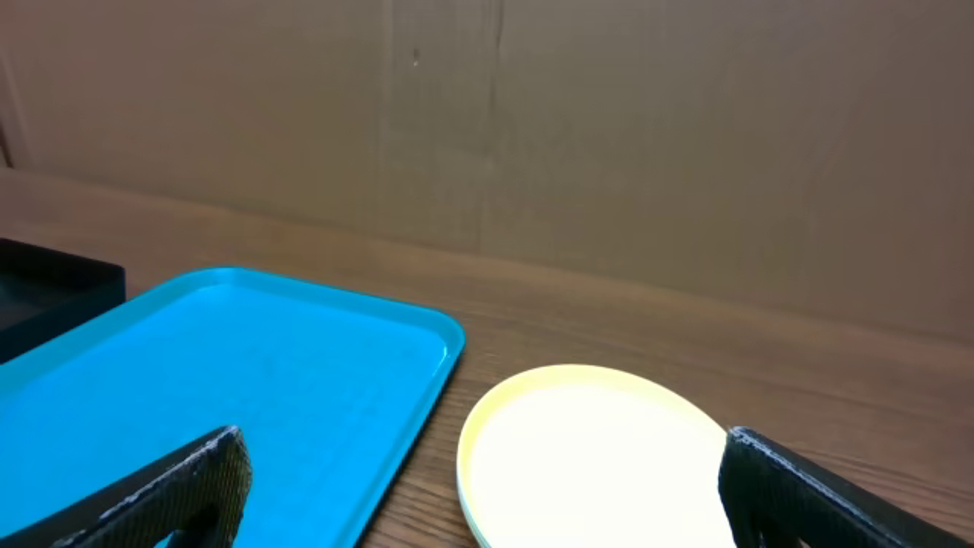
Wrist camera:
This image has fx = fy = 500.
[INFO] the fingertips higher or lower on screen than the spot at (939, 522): higher
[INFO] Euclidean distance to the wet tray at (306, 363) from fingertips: 351 millimetres
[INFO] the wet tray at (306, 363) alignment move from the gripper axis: 149 millimetres left, then 169 millimetres down
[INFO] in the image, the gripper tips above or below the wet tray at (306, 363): below
